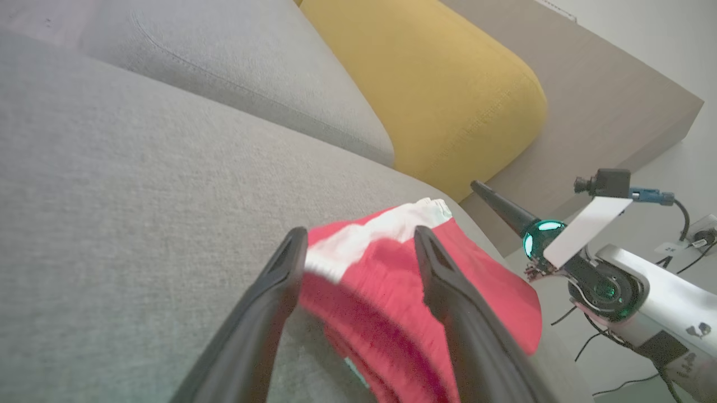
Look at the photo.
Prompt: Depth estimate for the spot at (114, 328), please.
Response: 9.6 cm

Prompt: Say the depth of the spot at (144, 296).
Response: 10.9 cm

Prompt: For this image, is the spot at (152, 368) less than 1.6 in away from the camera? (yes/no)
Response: no

